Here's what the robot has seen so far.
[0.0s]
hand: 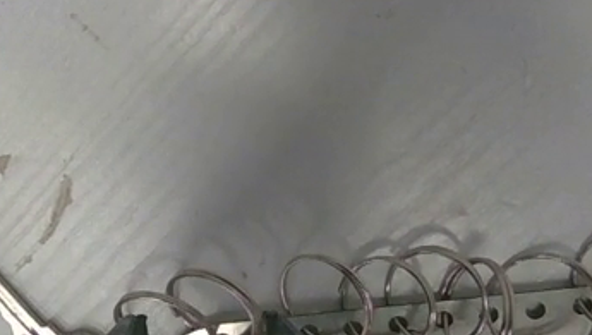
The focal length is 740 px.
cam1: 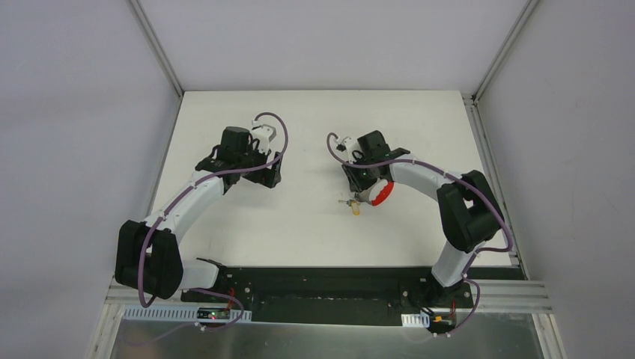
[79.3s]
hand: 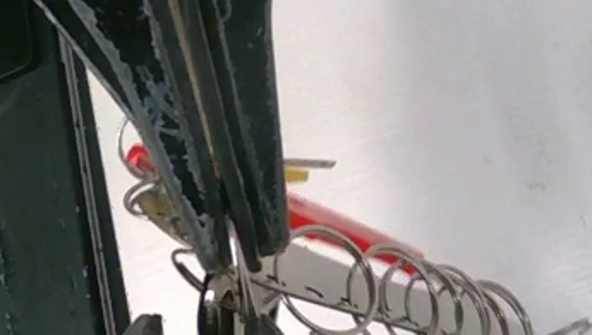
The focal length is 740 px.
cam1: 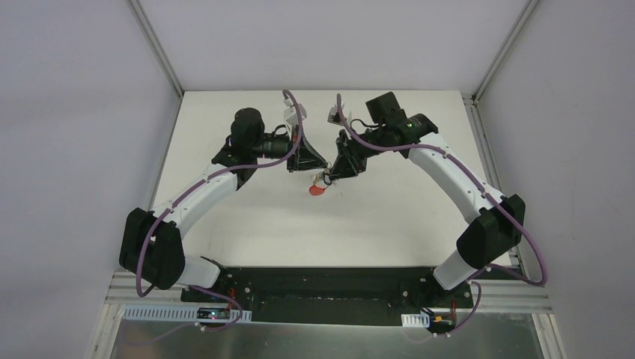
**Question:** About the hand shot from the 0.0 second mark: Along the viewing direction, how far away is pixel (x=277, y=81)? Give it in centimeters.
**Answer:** About 16.2 centimeters.

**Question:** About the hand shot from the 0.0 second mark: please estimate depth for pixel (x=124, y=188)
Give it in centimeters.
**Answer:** It's roughly 16.7 centimeters from the lens.

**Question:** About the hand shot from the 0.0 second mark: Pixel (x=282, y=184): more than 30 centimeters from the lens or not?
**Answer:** nope

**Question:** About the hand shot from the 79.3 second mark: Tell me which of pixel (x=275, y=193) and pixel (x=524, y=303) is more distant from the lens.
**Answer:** Pixel (x=524, y=303) is farther.

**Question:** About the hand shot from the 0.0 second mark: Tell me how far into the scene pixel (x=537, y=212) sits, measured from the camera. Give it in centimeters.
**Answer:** It's roughly 16.8 centimeters from the lens.

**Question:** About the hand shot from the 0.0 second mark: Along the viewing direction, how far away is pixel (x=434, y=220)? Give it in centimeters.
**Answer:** Somewhere near 16.8 centimeters.

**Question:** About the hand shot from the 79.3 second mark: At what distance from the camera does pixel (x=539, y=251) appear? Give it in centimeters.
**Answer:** Looks like 34.7 centimeters.

